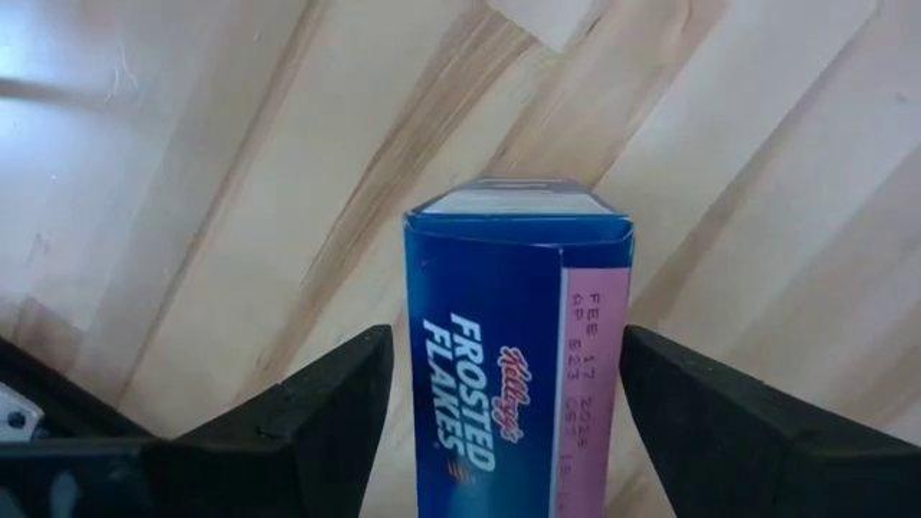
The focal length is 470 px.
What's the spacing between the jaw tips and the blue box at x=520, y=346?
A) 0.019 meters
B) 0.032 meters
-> A
